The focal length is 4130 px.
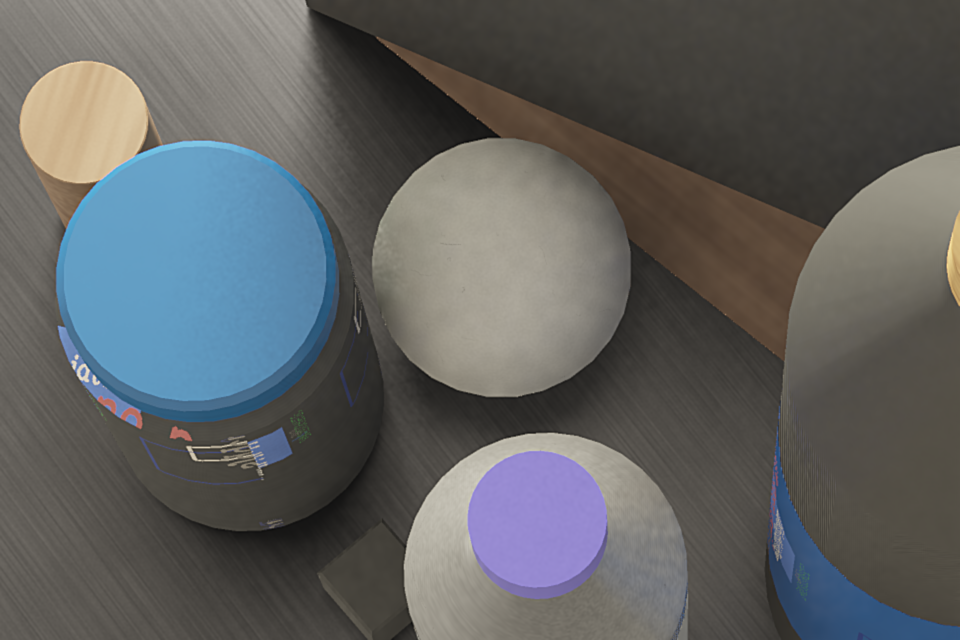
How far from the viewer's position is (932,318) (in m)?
0.800

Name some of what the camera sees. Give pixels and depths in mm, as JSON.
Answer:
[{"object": "ball", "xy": [501, 267], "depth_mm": 1031}, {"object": "jar", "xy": [221, 334], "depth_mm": 963}]

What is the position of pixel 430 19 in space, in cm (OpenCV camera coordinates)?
(-1.3, -7.8, 107.9)

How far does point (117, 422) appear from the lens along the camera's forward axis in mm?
992

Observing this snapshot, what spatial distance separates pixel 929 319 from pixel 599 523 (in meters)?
0.114

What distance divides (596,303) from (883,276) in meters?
0.230

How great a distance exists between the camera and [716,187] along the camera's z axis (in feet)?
3.614

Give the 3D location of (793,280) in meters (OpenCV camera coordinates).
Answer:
(0.083, -0.010, 1.094)

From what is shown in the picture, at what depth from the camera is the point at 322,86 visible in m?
1.114

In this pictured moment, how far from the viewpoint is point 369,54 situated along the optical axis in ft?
3.661

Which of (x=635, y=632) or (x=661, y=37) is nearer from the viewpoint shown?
(x=635, y=632)

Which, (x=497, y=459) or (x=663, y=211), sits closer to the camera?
(x=497, y=459)

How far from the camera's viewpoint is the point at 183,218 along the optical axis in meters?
0.971

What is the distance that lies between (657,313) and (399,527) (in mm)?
89

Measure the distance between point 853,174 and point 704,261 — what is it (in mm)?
69

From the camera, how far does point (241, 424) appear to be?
38.42 inches

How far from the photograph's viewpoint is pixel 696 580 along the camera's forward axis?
3.527ft

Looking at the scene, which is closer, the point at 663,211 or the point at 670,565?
the point at 670,565
